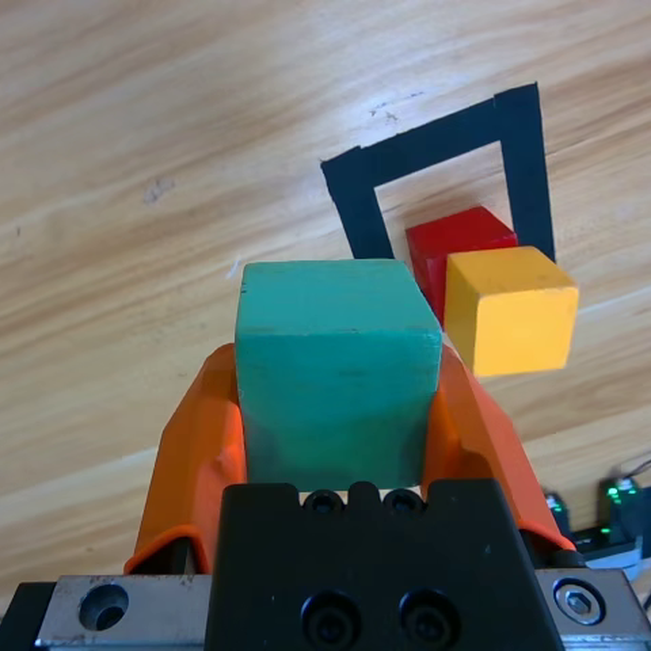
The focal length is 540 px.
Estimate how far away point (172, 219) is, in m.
0.259
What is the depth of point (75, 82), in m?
0.225
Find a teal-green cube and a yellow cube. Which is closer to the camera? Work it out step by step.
Teal-green cube: at (337, 338), depth ≈ 10.6 cm
Yellow cube: at (510, 299), depth ≈ 20.0 cm
Comparison: 10.6 < 20.0
Closer to the camera: teal-green cube
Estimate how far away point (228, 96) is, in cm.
23.3
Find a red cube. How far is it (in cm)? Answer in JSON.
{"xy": [475, 229], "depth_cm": 24.6}
